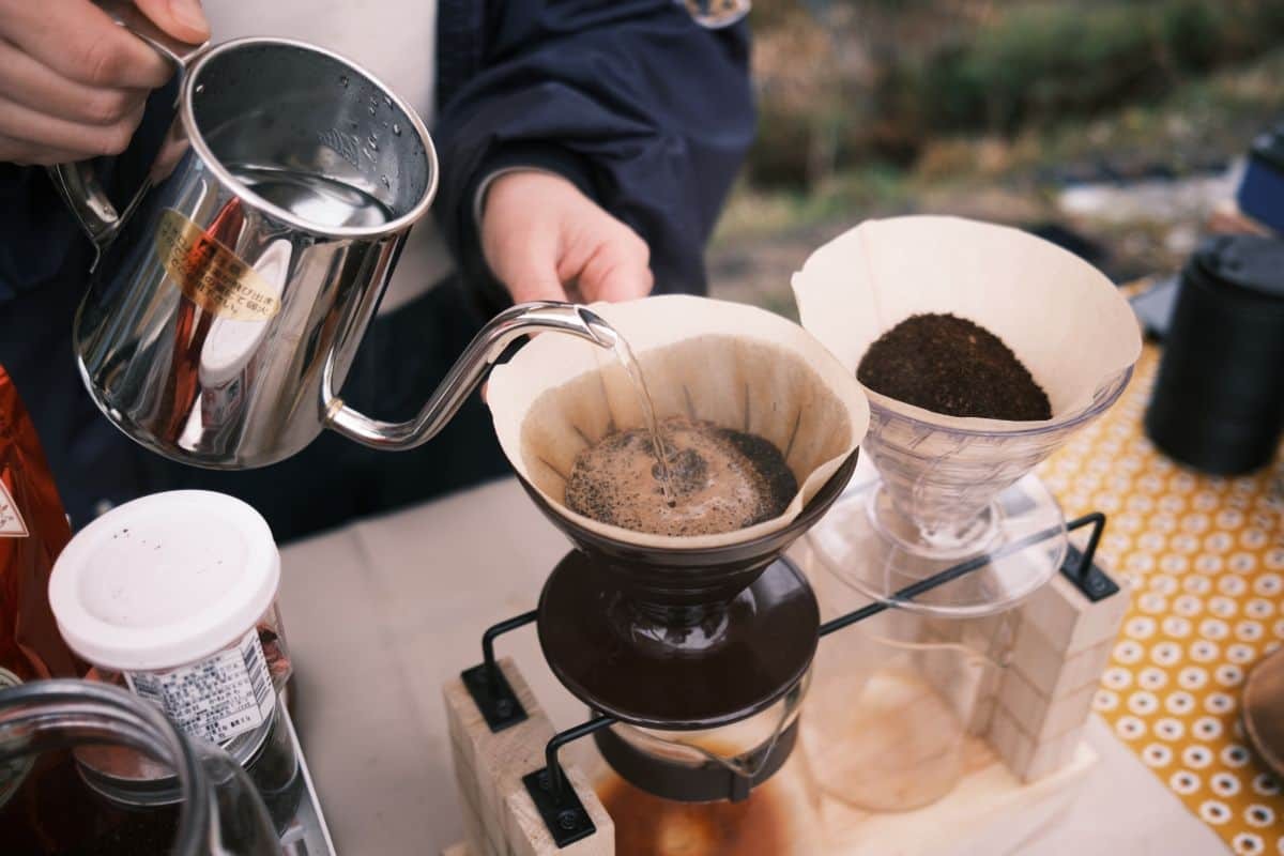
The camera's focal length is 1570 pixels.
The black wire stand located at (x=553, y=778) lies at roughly 52 cm from the camera.
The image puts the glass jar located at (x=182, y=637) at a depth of 45 cm.
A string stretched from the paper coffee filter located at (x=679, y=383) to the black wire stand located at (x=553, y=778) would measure 14 cm.
